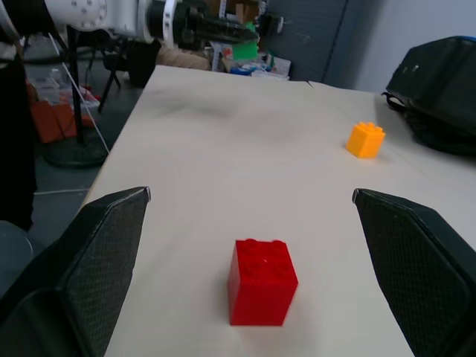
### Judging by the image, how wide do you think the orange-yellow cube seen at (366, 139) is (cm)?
Around 4.5 cm.

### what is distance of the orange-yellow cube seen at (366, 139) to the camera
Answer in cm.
Around 40.1 cm.

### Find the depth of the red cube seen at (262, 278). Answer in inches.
Around 6.1 in.

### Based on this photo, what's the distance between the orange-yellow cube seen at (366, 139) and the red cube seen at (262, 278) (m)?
Around 0.314 m.

